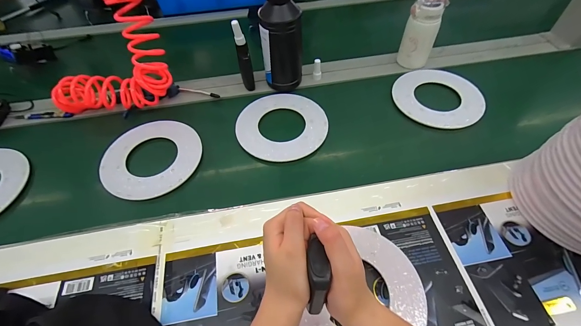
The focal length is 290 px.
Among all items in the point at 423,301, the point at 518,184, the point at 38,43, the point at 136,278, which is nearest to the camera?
the point at 423,301

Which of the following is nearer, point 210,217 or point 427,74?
point 210,217

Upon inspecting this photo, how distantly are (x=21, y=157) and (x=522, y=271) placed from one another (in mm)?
918

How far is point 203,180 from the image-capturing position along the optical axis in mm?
542

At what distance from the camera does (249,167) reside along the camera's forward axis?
55.7 cm

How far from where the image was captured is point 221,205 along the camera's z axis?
532 mm

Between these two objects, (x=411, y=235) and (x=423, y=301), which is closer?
(x=423, y=301)

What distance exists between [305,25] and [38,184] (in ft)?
2.968

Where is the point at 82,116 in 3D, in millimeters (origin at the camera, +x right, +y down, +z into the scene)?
(-482, -107, 662)

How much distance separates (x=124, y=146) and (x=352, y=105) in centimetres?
50.2

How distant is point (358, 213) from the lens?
0.487 metres

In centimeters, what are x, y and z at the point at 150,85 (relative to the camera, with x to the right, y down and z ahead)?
(-29.9, -16.6, 61.0)

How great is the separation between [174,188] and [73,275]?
0.651 ft

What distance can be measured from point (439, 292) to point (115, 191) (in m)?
0.564

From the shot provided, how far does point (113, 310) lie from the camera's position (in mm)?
382

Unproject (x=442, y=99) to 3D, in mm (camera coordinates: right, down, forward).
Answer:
(340, -141, 640)

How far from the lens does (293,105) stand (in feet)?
2.111

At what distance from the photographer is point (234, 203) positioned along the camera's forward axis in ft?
1.766

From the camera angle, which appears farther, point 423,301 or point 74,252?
point 74,252

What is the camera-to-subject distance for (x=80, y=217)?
546mm

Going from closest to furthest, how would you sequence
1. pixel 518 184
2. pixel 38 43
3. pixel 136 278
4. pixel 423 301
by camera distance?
1. pixel 423 301
2. pixel 136 278
3. pixel 518 184
4. pixel 38 43

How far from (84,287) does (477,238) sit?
61.1 cm

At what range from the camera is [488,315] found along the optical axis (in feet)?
1.281
